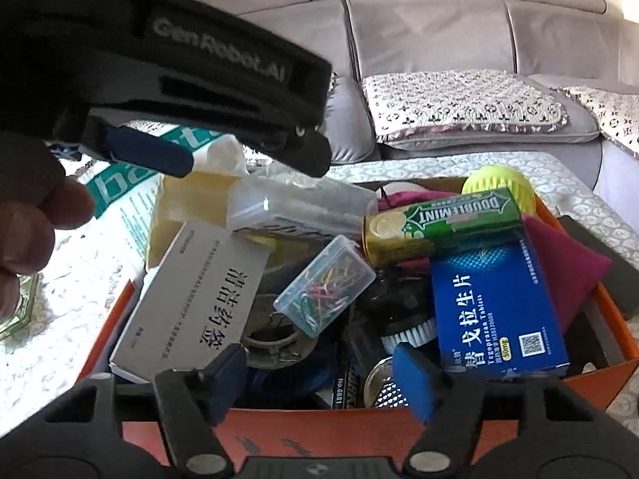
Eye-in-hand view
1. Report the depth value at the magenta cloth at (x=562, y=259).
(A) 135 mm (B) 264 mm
A
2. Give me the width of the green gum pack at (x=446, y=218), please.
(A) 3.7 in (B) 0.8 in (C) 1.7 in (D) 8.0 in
B
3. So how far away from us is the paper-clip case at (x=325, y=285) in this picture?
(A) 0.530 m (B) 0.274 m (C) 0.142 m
C
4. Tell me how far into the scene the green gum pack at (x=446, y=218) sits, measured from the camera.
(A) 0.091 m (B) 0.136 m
B
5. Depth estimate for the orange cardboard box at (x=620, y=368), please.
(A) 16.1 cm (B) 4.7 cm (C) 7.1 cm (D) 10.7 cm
D
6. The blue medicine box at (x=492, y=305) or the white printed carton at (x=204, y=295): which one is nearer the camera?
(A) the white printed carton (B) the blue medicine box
B
